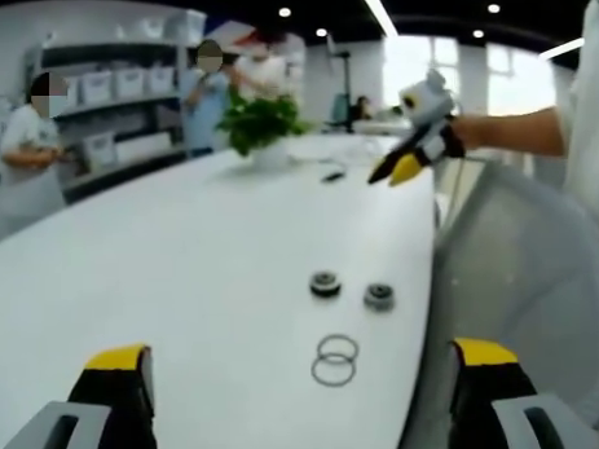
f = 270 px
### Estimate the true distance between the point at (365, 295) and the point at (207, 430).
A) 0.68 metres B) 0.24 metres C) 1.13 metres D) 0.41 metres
B

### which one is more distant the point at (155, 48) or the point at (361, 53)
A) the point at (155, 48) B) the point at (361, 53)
B

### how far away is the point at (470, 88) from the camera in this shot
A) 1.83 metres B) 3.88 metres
B

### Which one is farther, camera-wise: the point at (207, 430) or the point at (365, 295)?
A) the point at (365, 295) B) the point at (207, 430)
A

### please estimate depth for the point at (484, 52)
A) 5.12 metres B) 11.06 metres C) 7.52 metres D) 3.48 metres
D

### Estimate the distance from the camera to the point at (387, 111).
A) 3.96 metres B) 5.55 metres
A

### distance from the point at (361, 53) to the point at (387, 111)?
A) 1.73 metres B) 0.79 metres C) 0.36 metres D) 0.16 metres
A

